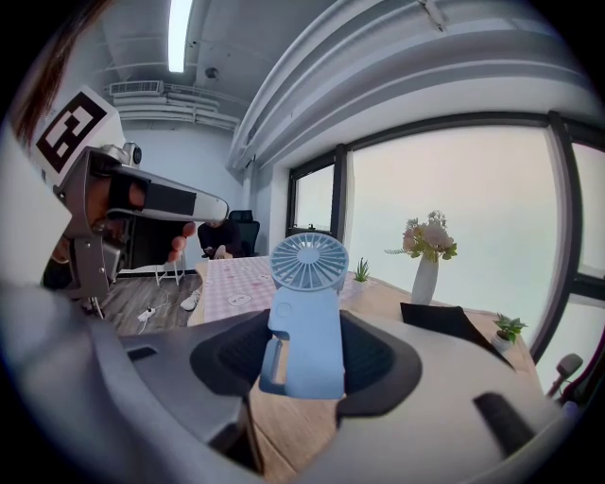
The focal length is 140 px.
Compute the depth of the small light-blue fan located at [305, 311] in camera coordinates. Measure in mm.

88

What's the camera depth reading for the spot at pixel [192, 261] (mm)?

2153

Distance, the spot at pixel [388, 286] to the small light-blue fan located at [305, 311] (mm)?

671

